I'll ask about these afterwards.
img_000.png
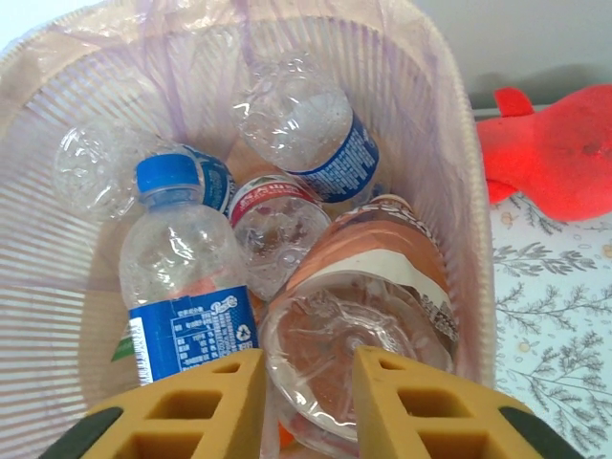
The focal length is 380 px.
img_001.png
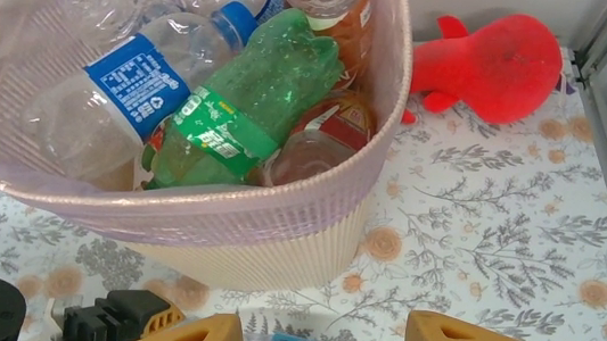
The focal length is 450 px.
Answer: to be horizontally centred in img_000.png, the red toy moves left.
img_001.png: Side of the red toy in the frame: right.
